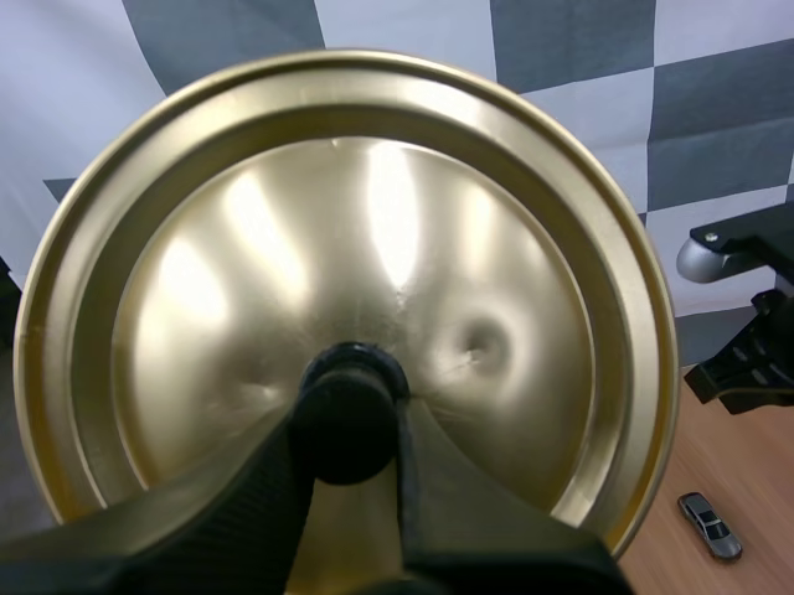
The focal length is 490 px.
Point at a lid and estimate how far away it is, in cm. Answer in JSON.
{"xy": [304, 203], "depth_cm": 14.3}
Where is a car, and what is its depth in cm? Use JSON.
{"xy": [723, 544], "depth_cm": 45.4}
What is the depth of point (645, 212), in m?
0.552
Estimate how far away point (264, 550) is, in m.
0.088
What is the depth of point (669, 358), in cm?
13.5
